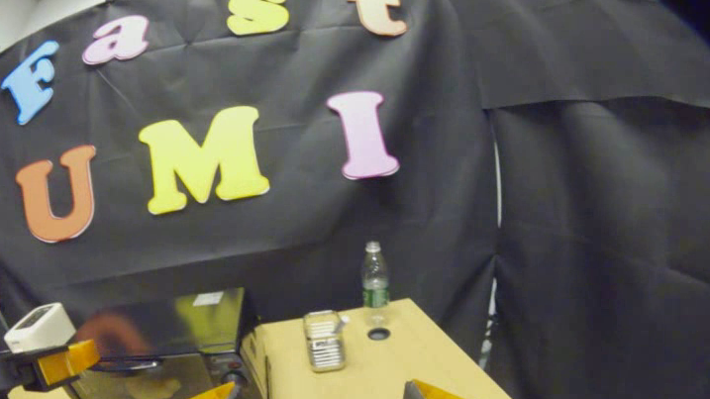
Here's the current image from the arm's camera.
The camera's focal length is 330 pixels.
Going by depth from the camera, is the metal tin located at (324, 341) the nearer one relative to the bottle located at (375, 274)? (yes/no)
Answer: Yes
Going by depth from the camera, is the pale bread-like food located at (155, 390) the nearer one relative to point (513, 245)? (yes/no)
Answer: Yes
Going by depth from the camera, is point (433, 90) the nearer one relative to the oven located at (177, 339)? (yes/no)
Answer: No
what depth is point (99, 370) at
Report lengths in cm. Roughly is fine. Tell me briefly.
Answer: Along the camera's viewing axis, point (99, 370) is 27 centimetres out.
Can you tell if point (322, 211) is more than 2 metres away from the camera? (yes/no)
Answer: No
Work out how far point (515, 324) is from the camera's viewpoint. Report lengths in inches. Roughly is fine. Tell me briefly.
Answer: The range from the camera to point (515, 324) is 36 inches.
